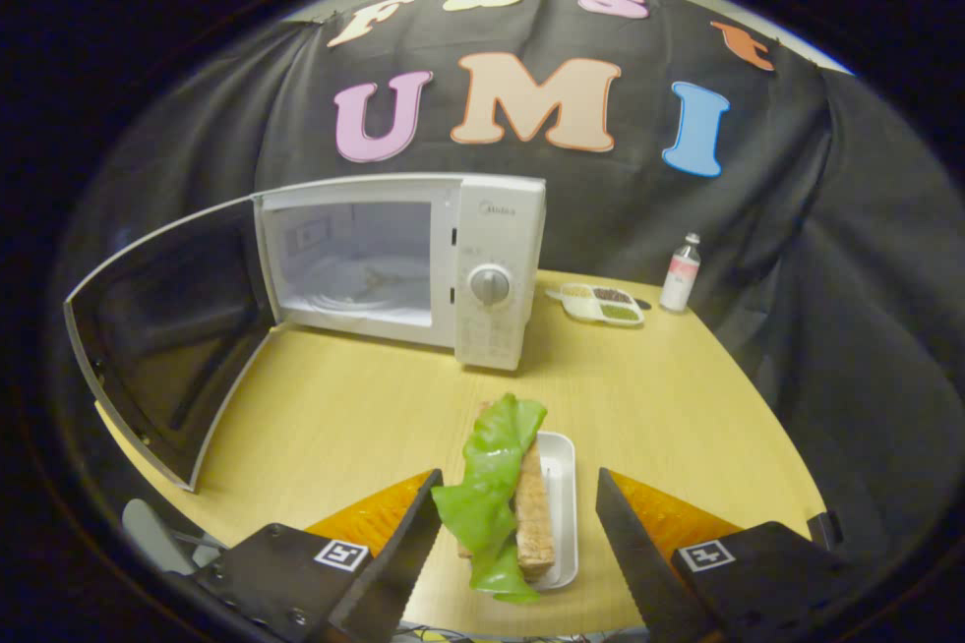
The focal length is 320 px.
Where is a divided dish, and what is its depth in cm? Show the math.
Position in the image: (601, 304)
Edges: (551, 297), (643, 311)
Size in the image = √((643 - 551)² + (311 - 297)²) = 93 px
Real size ≈ 19.5 cm
Distance = focal length × real size / size in the image = 320 × 19.5 / 93 = 67.1 cm
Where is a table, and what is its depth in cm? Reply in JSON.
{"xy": [337, 428], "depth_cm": 29.7}
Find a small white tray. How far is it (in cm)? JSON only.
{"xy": [564, 496], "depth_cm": 25.2}
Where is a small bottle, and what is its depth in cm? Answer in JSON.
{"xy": [679, 272], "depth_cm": 60.9}
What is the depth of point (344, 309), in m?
0.419
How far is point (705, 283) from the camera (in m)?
0.780
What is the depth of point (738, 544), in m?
0.062
